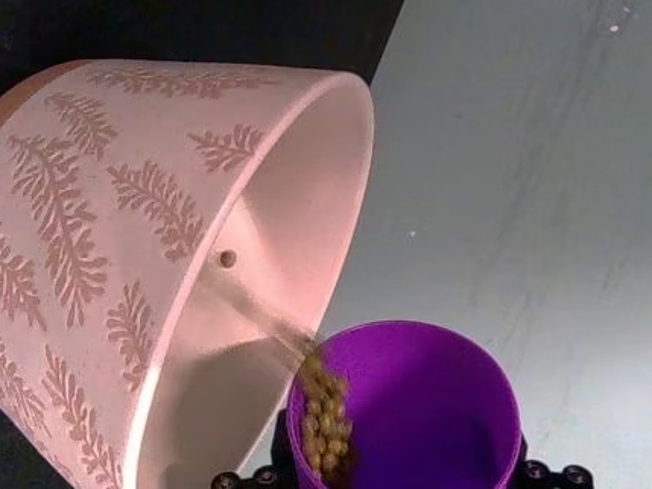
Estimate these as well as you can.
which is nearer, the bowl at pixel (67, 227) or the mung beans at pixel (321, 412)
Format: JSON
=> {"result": "bowl"}
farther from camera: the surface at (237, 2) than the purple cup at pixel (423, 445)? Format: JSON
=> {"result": true}
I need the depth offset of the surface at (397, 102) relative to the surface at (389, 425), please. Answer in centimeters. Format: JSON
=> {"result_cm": 58.0}
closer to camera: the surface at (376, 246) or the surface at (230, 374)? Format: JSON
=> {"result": "surface at (230, 374)"}
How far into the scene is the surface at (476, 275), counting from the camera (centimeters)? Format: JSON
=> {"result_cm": 72.3}
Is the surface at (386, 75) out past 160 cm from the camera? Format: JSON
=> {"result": false}
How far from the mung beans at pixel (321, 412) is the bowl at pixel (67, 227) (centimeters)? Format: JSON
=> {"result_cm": 7.9}
